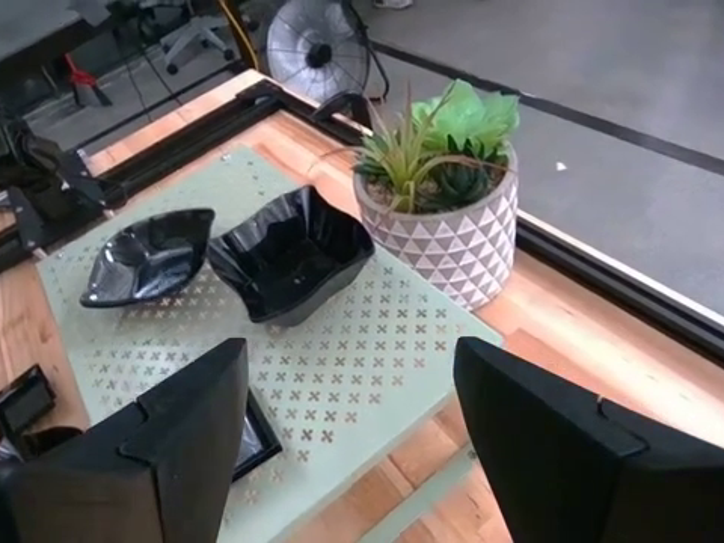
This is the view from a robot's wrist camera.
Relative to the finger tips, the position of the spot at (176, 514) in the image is lower.
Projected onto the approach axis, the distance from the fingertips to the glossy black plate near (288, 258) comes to 21.5 centimeters.
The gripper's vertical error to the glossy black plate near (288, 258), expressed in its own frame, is 5.1 centimeters down.
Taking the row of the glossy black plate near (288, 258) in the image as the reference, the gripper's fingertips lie below it.
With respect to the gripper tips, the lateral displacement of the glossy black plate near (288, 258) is 2.7 centimeters left.
